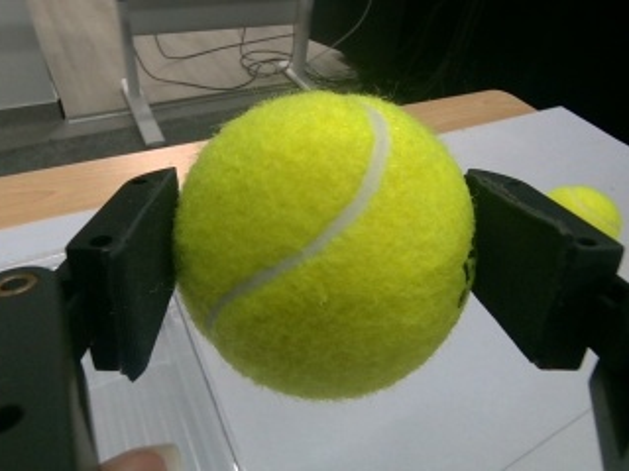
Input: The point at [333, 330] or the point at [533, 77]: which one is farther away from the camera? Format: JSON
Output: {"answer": "point at [533, 77]"}
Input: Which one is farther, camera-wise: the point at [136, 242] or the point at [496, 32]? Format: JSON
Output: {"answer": "point at [496, 32]"}
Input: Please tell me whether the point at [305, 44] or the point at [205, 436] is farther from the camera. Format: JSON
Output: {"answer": "point at [305, 44]"}
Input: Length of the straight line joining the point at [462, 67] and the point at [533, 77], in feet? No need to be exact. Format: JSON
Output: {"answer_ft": 1}
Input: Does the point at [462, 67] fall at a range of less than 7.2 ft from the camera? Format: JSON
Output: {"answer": true}
